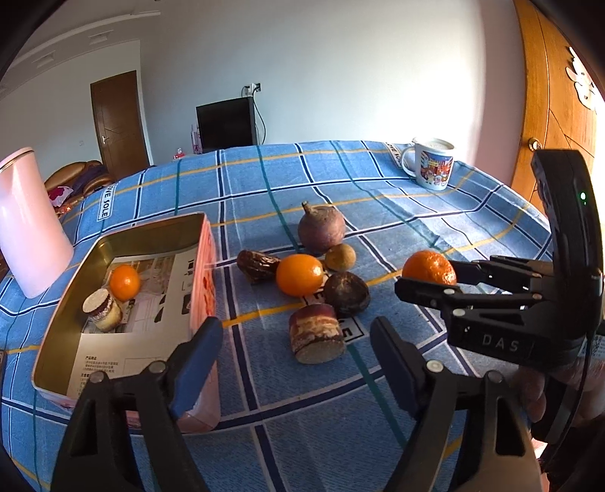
Suppose the camera sits at the origin with axes x forward, y right, z up. Where, in cm, is the printed mug?
(36.4, 26.8, 18.6)

From the gripper camera's point of view, where exactly is the brown date? Please answer with x, y, z in cm using the axes x forward, y right, z up.
(19.0, -3.2, -0.5)

Where would the purple bulb be in the camera's coordinate system (x forward, y right, z up)? Give x, y, z in cm.
(21.6, 2.5, 3.0)

